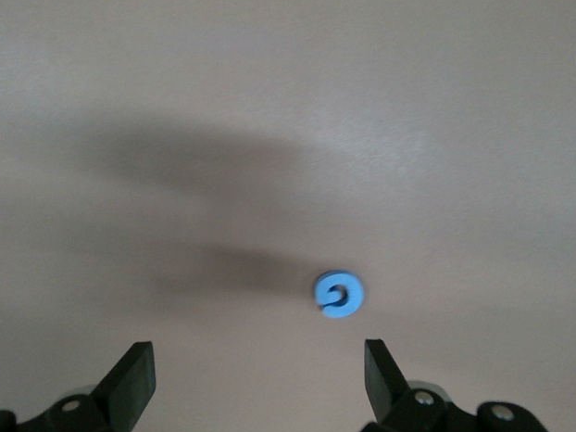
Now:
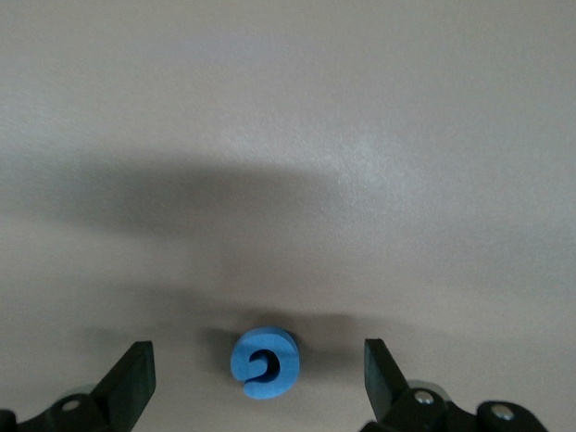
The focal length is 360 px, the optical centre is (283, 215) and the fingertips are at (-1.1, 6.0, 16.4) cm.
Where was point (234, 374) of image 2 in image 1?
[317, 299]
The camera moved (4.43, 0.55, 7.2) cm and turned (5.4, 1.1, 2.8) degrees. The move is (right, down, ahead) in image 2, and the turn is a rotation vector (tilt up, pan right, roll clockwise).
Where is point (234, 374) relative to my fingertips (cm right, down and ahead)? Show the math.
Same point in image 1: (317, 299)
Lens distortion: small
Corrected for the turn = (317, 299) rotated by (-5.4, -1.1, -2.8) degrees = (316, 334)
Disparity in x = 316 − 234 = 82 px
Pixels from centre = 316 − 283 = 33 px
Depth = (focal length × move right − pixels from centre × move ahead) ÷ disparity = (360 × 4.43 − 33 × 7.2) ÷ 82 = (1594.8 − 237.6) ÷ 82 = 1357.2 ÷ 82 = 16.6 cm
Right of the camera = (x − centre x) × depth ÷ focal length = (234 − 283) × 16.6 ÷ 360 = -2.3 cm
Down from the camera = (y − centre y) × depth ÷ focal length = (374 − 215) × 16.6 ÷ 360 = 7.3 cm
Offset = (right, down, depth) − fingertips = (-2.3, 7.3, 16.6) − (-1.1, 6.0, 16.4) = (-1.2, 1.3, 0.2) cm
Between the fingers? maybe
